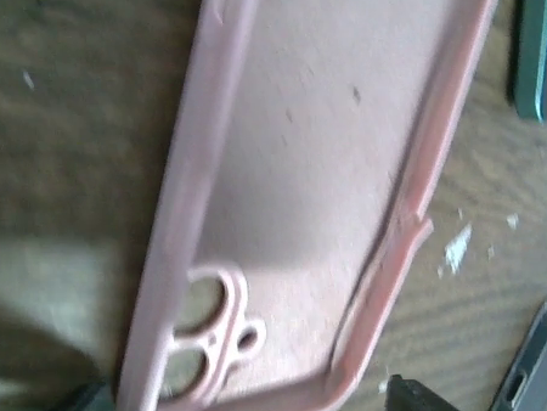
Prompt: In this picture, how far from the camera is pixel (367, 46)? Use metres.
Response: 0.110

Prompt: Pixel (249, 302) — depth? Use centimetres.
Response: 11.5

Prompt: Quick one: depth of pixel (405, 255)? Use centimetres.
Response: 13.4

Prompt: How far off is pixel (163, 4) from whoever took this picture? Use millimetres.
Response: 81

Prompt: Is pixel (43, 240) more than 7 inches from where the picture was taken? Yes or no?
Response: No.

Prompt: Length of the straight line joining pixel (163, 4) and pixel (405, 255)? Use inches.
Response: 3.6

